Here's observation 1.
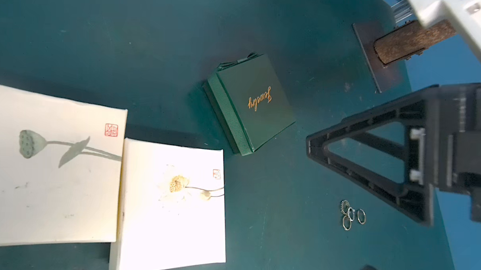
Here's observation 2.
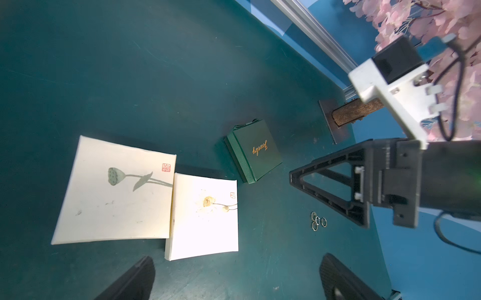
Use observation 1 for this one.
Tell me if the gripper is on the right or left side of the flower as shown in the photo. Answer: Right.
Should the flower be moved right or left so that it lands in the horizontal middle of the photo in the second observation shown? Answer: Right.
